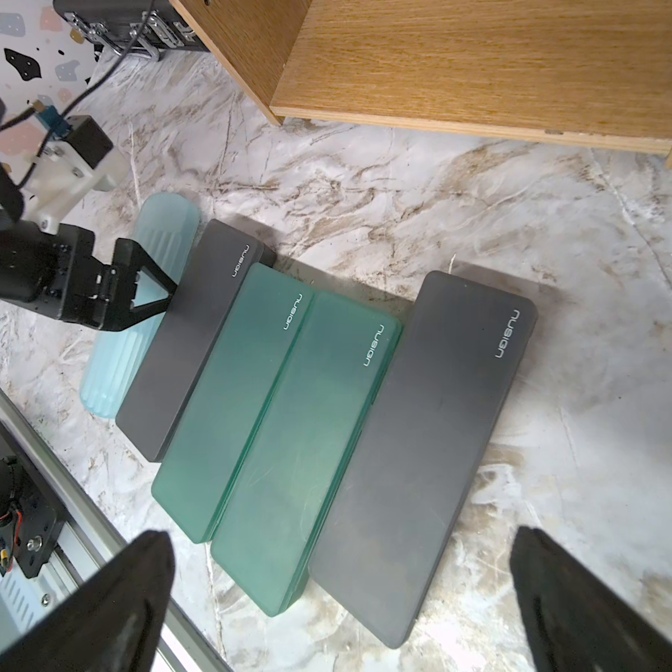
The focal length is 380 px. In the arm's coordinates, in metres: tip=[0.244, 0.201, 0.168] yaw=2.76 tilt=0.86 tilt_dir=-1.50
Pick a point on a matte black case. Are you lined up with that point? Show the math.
Matte black case: pixel (436, 409)
Going straight down, the gripper lands at: (453, 498)
Offset right in the picture ≈ -0.005 m
Offset up in the picture ≈ 0.045 m
Picture right, in the arm's axes = (cos(yaw), sin(yaw)) = (cos(2.76), sin(2.76)) = (-0.928, 0.372)
Picture up, in the arm's axes = (-sin(yaw), cos(yaw)) = (-0.372, -0.928)
Move = offset right × picture right + offset up × picture up = -0.005 × (-0.928, 0.372) + 0.045 × (-0.372, -0.928) = (-0.012, -0.044) m
Goal = tip + move = (0.244, 0.201) + (-0.012, -0.044) = (0.232, 0.157) m
Distance to move = √((-0.012)² + (-0.044)²) = 0.046 m
Lined up (within 0.02 m)? 0.046 ≥ 0.02, so no
